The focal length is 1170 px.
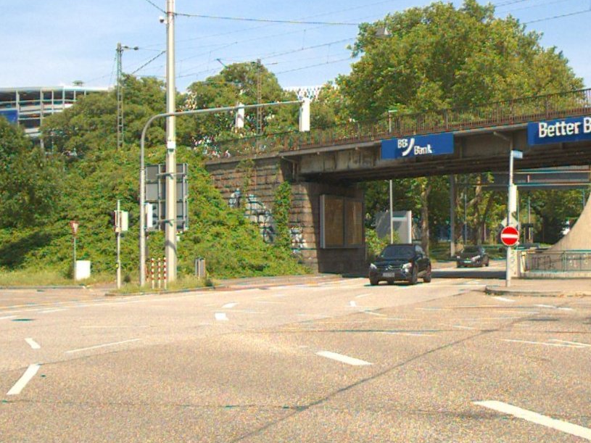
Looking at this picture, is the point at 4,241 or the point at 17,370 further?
the point at 4,241

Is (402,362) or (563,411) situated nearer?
(563,411)

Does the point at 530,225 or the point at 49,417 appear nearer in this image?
the point at 49,417

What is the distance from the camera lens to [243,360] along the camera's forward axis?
12832mm

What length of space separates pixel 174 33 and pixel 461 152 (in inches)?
581

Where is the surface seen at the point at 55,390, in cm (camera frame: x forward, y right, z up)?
(1082, -219, -147)

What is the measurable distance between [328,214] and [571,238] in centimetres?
2014

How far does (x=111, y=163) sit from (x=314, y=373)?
62.3 m

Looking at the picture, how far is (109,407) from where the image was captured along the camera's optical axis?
9814 millimetres

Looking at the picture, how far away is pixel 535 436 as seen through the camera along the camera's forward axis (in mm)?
7839

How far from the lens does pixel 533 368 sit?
11.5 m

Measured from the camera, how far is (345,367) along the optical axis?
38.8 ft

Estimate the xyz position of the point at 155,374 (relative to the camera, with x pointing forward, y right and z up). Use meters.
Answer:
(11.79, -1.40, -1.45)

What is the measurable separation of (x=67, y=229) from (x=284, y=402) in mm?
58046

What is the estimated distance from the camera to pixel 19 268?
63934mm

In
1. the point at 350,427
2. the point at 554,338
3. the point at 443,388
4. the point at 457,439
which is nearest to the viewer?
the point at 457,439

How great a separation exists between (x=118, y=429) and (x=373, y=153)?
5084 cm

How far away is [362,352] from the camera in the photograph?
1350 cm

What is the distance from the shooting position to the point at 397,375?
1106 centimetres

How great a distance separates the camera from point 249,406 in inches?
374

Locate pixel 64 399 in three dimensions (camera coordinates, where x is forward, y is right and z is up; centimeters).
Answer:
(1028, -200, -147)

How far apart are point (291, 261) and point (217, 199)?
714 centimetres

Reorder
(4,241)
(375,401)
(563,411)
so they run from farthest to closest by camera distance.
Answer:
(4,241) → (375,401) → (563,411)
